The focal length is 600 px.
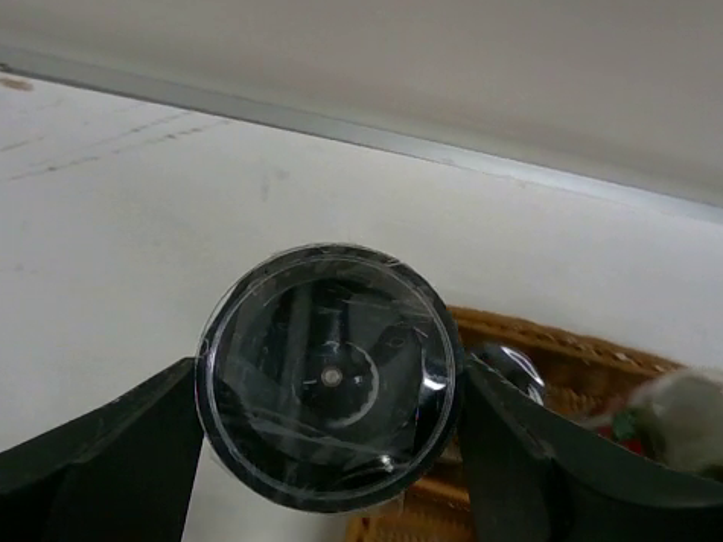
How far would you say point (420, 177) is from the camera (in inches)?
20.92

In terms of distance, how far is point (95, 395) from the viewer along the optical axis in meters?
0.42

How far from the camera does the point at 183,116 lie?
0.53m

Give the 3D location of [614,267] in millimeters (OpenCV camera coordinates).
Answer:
(219, -3, 519)

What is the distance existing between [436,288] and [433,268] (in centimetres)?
1.8

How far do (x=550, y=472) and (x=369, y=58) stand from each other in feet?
1.54

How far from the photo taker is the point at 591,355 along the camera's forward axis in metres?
0.42

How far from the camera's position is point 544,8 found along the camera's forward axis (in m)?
0.42

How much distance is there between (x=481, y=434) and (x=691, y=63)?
0.43m

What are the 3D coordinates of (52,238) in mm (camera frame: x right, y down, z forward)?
(-243, -26, 462)

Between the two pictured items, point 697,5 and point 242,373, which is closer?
point 242,373

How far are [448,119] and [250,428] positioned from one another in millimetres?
466

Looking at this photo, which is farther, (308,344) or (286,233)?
(286,233)

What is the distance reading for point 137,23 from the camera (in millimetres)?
508

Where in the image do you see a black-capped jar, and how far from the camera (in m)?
(328, 375), 0.136 m

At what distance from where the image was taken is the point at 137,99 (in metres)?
0.53

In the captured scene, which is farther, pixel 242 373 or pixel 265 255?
pixel 265 255

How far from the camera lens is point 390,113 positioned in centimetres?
55.6
